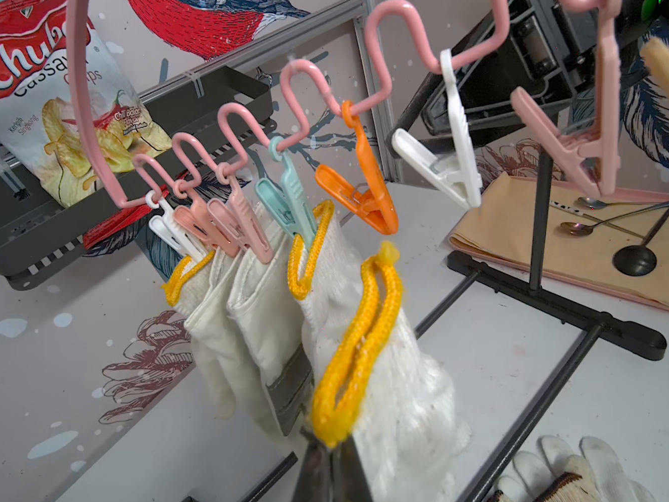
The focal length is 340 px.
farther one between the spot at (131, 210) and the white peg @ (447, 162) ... the spot at (131, 210)
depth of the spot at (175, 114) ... 527 millimetres
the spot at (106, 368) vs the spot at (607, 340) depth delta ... 112 millimetres
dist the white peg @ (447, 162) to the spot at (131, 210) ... 386 millimetres
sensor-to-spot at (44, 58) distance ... 369 millimetres
